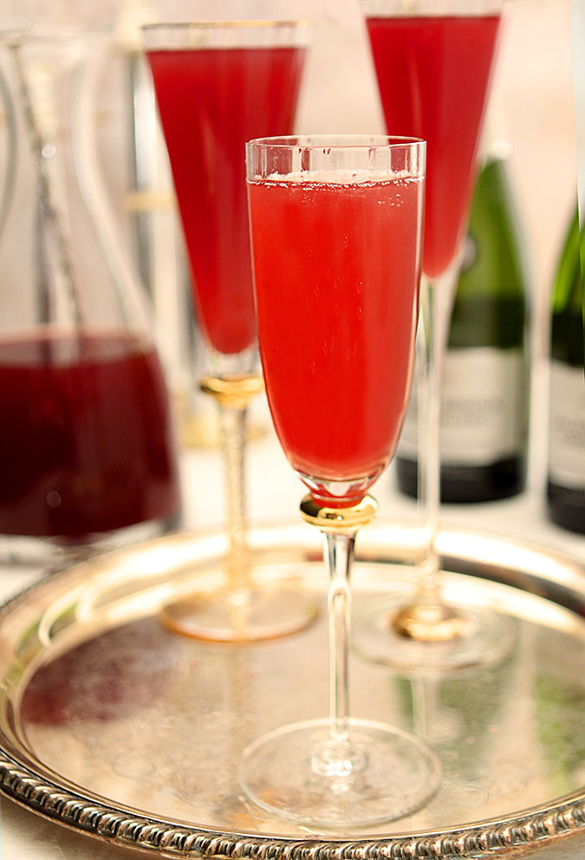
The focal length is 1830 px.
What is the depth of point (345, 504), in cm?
67.5
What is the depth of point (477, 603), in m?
0.872
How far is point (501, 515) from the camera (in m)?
1.002
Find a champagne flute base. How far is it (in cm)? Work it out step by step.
Location: (339, 782)
Endpoints: (240, 773), (439, 775)
Span in the image = √((439 − 240)² + (775 − 773)²) = 199 px
Physical span ≈ 7.6 cm
Distance = focal length × physical span ÷ span in the image = 1830 × 7.6 ÷ 199 = 69.9 cm
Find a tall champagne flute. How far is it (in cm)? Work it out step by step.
Location: (338, 427)
Endpoints: (338, 141), (338, 823)
Span in the image = 823 − 141 = 682 px
Physical span ≈ 24.3 cm
Distance = focal length × physical span ÷ span in the image = 1830 × 24.3 ÷ 682 = 65.2 cm
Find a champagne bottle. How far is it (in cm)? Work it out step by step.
Location: (482, 358)
Endpoints: (469, 501), (503, 145)
Span in the image = √((503 − 469)² + (501 − 145)²) = 358 px
Physical span ≈ 19.8 cm
Distance = focal length × physical span ÷ span in the image = 1830 × 19.8 ÷ 358 = 101.2 cm
